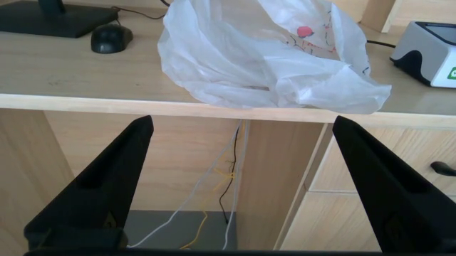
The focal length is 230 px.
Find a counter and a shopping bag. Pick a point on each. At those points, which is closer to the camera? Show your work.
Counter: at (71, 84), depth: about 27.8 cm
Shopping bag: at (249, 49), depth: about 19.0 cm
Depths: 19.0 < 27.8
Answer: shopping bag
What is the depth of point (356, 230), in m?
0.44
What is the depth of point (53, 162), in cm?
86.2
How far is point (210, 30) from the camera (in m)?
0.24
